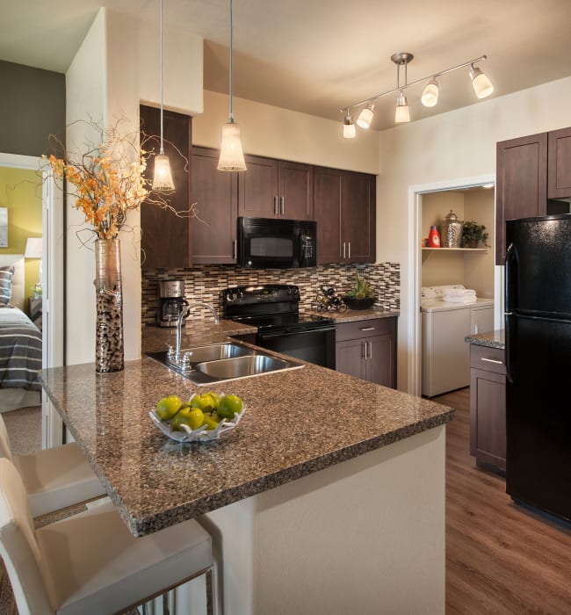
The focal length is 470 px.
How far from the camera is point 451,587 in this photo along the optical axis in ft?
6.48

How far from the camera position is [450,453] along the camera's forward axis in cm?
336

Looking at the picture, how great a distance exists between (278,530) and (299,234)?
3.05 m

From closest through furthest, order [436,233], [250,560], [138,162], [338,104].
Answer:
[250,560] → [138,162] → [338,104] → [436,233]

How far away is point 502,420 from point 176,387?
2173 millimetres

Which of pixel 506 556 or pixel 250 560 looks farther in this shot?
pixel 506 556

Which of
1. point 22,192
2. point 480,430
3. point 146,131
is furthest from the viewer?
point 22,192

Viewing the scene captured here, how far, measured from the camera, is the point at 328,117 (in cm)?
407

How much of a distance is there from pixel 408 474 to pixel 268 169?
2891 millimetres

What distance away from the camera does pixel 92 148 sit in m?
2.46

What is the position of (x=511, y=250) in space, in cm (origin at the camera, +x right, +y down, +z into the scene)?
(122, -31, 251)

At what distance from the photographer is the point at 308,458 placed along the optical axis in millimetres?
1153

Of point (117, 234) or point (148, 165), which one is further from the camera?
point (148, 165)

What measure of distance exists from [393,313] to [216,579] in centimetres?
334

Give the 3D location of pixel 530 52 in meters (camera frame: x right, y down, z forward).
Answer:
(1.45, -1.52, 2.76)

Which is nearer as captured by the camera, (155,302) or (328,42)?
(328,42)

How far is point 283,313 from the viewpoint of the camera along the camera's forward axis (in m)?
4.11

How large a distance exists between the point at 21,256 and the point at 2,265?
0.90 feet

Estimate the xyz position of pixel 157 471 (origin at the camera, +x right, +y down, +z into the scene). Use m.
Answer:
(-0.31, 0.39, 1.12)

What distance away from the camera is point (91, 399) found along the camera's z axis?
1.68 metres

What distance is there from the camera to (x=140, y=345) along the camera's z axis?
2496 millimetres

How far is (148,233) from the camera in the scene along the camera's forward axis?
262cm

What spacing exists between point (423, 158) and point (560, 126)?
1143mm
